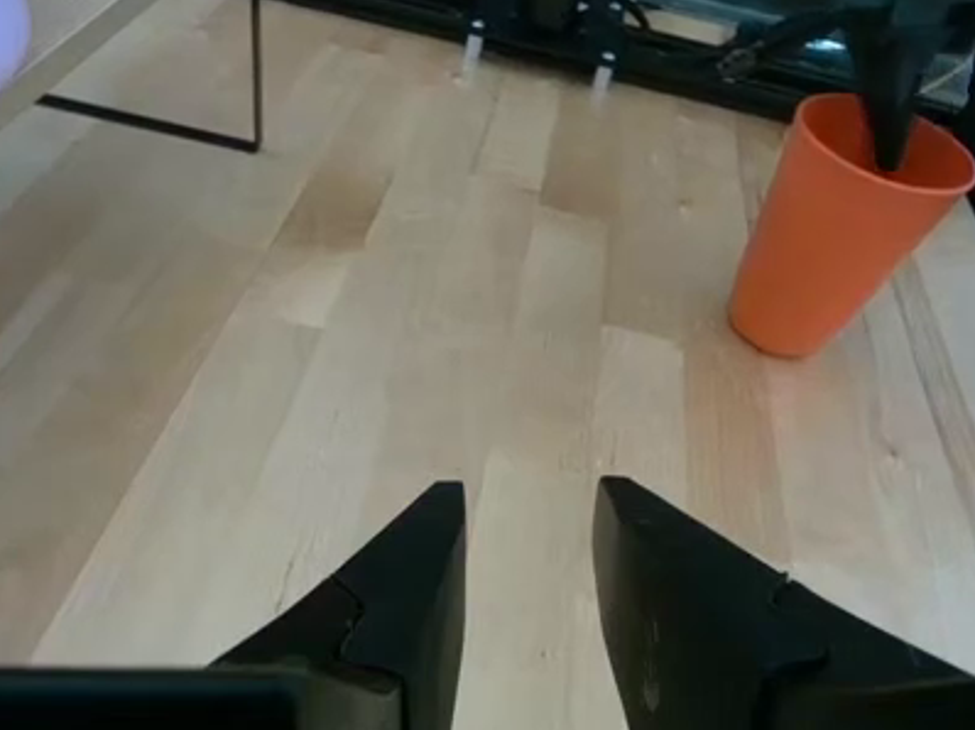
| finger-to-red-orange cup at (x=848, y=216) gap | 32.4cm |
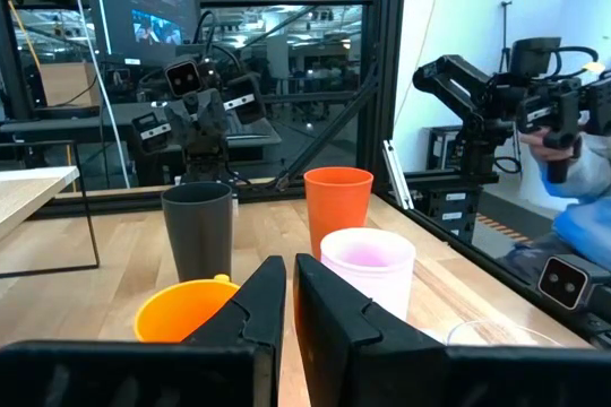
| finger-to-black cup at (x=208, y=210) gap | 27.2cm |
